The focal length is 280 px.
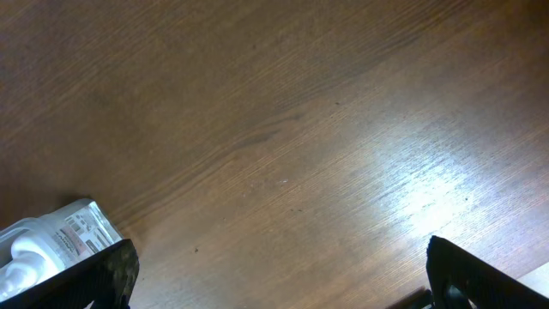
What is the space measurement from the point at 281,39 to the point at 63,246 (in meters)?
0.322

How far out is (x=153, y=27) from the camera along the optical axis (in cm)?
32.1

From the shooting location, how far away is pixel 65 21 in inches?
12.48

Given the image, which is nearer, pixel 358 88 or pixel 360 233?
pixel 358 88

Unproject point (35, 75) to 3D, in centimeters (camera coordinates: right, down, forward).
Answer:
(-28.1, -9.3, 32.8)

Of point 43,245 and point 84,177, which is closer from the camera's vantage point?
point 43,245

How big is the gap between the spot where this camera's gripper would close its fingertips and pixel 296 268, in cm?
32.3

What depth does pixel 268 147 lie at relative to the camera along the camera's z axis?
35.3 centimetres

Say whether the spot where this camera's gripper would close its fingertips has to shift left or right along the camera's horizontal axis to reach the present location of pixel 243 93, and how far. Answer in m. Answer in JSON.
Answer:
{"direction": "left", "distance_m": 0.035}

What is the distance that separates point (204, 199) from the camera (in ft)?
1.199

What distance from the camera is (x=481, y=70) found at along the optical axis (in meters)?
0.341

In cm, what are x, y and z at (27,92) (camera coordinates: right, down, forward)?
(-29.5, -7.4, 33.1)

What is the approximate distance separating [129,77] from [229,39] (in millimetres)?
129

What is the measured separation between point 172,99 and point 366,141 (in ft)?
0.812

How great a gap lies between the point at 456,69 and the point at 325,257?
0.969ft

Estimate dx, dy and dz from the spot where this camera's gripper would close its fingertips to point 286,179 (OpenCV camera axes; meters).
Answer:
(0.020, -0.001, 0.268)

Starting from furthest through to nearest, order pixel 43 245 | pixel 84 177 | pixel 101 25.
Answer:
pixel 84 177 > pixel 101 25 > pixel 43 245

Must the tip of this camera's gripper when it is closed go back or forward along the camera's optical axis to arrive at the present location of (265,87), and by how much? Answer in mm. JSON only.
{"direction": "forward", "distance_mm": 244}

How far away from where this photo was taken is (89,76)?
330mm

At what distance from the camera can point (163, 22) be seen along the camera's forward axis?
320mm

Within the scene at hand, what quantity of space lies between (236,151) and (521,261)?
1.436 ft

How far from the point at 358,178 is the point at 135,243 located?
310mm

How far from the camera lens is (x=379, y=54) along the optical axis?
1.097 feet

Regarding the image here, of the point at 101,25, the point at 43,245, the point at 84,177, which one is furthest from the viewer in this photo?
the point at 84,177

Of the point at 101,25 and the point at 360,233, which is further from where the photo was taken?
the point at 360,233

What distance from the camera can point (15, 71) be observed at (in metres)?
0.327

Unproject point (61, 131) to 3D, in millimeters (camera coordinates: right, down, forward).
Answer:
(-261, -27, 342)
